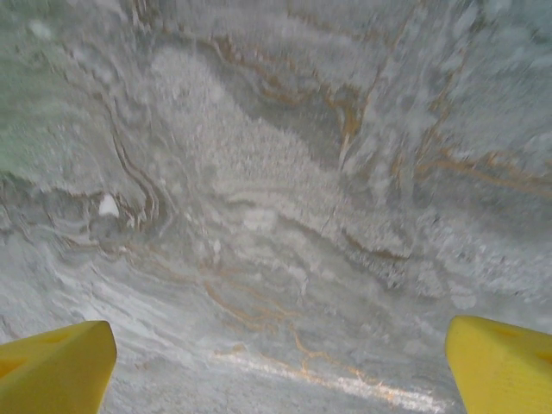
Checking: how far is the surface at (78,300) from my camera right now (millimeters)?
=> It's 281 mm away.
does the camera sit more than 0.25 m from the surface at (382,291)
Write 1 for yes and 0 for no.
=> 0
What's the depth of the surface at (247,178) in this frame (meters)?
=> About 0.225 m from the camera.
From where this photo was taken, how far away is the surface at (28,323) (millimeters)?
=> Maybe 304 mm.
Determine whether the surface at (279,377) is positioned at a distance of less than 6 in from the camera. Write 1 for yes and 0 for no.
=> 0
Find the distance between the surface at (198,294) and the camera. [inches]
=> I'd say 9.4 in.
